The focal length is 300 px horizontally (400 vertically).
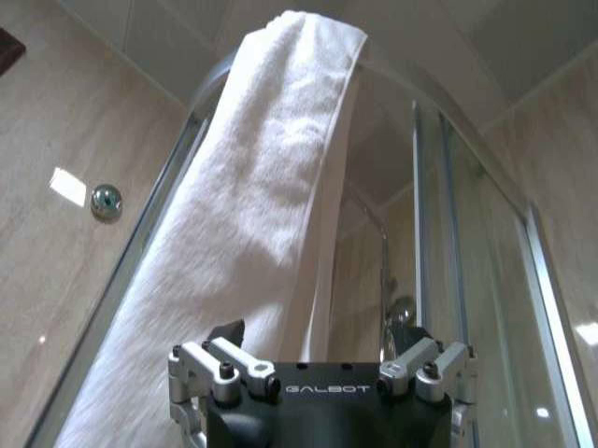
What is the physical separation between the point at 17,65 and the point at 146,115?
1.235 feet

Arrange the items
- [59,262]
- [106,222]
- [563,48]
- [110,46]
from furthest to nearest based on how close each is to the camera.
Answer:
[110,46]
[106,222]
[59,262]
[563,48]

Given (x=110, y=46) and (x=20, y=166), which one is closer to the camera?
(x=20, y=166)

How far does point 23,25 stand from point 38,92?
20.5 centimetres

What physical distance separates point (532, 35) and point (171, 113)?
1.202 meters

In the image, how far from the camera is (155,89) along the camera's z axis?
122.0cm

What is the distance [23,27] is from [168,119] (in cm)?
48.7

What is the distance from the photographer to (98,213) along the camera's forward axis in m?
0.981

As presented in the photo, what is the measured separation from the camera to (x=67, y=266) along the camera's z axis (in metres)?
0.900

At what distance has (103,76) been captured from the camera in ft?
3.718

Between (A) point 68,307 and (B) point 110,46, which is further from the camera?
(B) point 110,46

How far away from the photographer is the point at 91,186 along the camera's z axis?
1003 millimetres

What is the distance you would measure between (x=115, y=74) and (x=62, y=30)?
0.639 feet

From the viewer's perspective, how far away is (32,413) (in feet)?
2.508

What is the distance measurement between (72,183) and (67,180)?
1.4 centimetres

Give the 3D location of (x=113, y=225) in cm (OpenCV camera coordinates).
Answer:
(-61.5, -0.7, 99.7)

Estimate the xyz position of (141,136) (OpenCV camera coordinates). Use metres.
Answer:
(-0.594, -0.255, 1.133)

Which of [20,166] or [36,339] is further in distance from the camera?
[20,166]

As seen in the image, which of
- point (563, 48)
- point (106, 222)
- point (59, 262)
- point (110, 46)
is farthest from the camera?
point (110, 46)

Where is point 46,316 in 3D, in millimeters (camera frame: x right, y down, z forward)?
(-701, 183, 838)

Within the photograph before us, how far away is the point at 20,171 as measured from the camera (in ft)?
2.978

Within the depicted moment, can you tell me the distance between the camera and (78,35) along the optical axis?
44.60 inches

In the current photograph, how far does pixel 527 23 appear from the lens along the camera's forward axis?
78.6 centimetres
